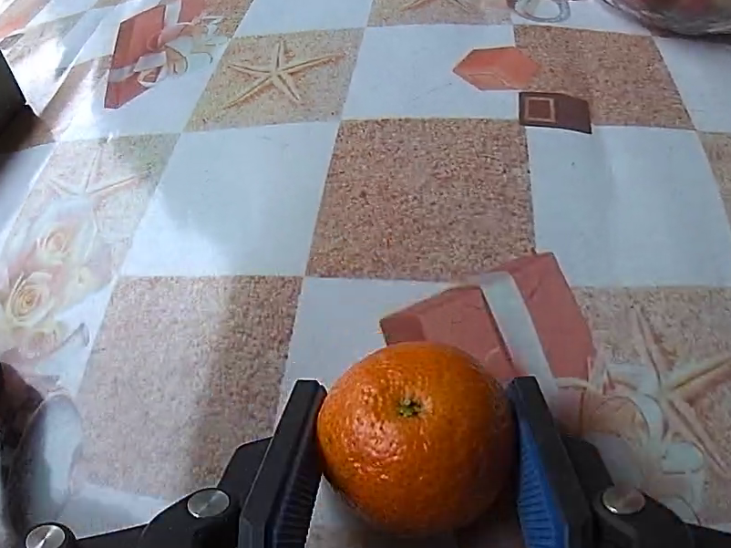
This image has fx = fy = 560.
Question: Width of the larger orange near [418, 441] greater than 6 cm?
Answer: Nope

